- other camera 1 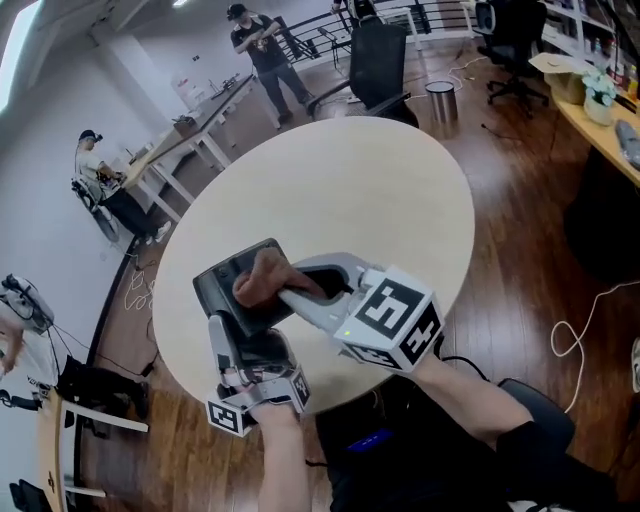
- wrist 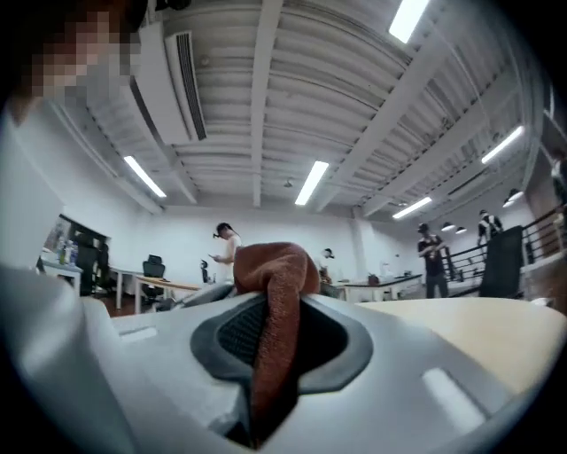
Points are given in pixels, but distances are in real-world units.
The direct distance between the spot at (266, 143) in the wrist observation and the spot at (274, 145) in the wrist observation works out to 0.15 metres.
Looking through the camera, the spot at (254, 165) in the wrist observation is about 2.32 metres away.
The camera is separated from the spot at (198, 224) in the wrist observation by 3.33 metres.
